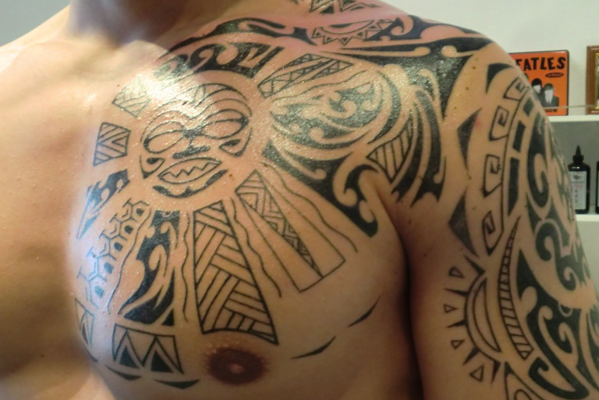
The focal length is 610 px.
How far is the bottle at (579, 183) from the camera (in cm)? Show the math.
Opposite edges: (577, 146), (583, 213)
Actual span ≈ 19.0 cm
Span in the image = √((583 − 577)² + (213 − 146)²) = 67 px
Depth = focal length × actual span / span in the image = 610 × 19.0 / 67 = 173.0 cm
